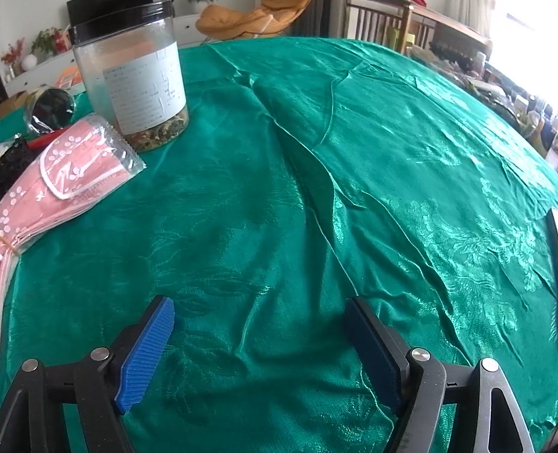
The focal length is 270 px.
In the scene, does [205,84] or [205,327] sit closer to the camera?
[205,327]

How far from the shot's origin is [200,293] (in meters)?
0.122

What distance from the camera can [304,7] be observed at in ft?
5.021

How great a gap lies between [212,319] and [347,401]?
0.236ft

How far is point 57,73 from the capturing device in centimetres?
161.3

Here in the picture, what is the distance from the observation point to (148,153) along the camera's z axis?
0.192 m

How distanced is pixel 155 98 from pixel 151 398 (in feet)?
0.641

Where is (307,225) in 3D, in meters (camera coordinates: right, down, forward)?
(0.017, -0.001, 0.152)

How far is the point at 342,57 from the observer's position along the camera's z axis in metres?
0.411

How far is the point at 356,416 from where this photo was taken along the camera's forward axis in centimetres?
8.9

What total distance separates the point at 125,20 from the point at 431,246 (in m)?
0.248

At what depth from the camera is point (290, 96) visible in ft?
0.875

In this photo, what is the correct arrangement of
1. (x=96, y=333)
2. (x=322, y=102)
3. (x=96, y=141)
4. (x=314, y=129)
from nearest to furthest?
(x=96, y=333)
(x=96, y=141)
(x=314, y=129)
(x=322, y=102)

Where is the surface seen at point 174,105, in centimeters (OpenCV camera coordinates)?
(-8.3, -10.0, 19.0)

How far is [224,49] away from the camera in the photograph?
0.404 meters

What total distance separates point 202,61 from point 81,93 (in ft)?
0.677

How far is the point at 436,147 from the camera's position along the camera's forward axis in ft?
0.750

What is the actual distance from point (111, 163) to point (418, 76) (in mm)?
535

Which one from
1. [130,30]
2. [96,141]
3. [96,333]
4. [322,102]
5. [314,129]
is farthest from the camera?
[322,102]

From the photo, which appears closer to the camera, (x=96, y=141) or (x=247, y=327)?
(x=247, y=327)

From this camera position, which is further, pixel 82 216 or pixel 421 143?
pixel 421 143

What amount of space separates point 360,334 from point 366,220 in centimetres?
7.9

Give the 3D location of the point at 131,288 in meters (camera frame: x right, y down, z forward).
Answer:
(-0.076, 0.032, 0.120)
